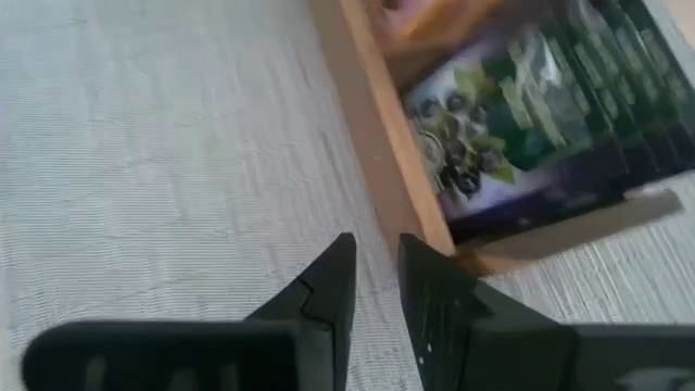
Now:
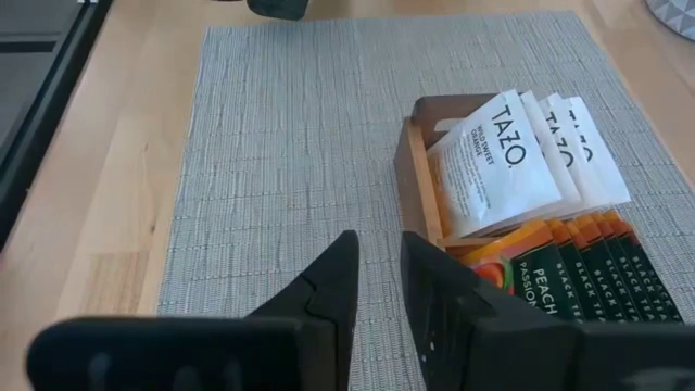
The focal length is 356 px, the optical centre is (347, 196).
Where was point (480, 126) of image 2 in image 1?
out of view
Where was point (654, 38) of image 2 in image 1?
out of view
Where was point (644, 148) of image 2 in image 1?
out of view
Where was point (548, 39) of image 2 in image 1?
out of view
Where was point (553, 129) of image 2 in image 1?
out of view
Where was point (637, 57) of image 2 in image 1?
out of view
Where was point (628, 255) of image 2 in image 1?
moved
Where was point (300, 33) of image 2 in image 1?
out of view
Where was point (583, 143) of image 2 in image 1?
out of view
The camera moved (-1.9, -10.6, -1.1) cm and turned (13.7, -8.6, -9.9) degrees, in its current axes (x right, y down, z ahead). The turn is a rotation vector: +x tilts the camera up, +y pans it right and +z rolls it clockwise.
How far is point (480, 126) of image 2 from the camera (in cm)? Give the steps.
Match in image 1: out of view, so can't triangulate
Depth by eye ≈ 18.8 cm
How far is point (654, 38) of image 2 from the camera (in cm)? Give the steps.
Match in image 1: out of view, so can't triangulate
Depth by eye ≈ 32.6 cm
